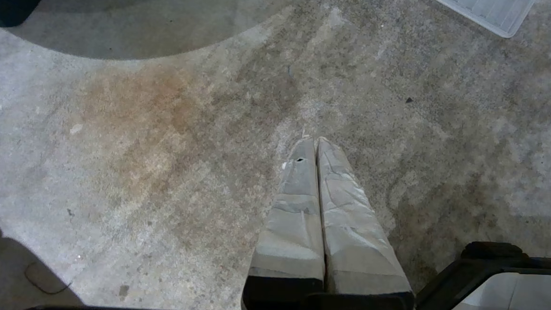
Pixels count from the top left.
Is the spot at pixel (528, 41) at less than 0.92 m from the camera? Yes or no?
Yes
Is the spot at pixel (64, 184) at less than 0.4 m from the camera? Yes or no?
No
Is the spot at pixel (22, 280) at less than 1 m from the camera? Yes or no?
Yes
Is the spot at pixel (399, 85) at less than 1 m from the camera? Yes or no?
Yes
Is the spot at pixel (150, 38) at less than 1.2 m from the camera? Yes or no?
Yes
Is the spot at pixel (42, 185) at less than 1 m from the camera? Yes or no?
Yes
What's the range from the camera to the spot at pixel (409, 117)?
0.615 m
The spot at pixel (64, 184) is how far from the spot at pixel (150, 38)?
0.357 m
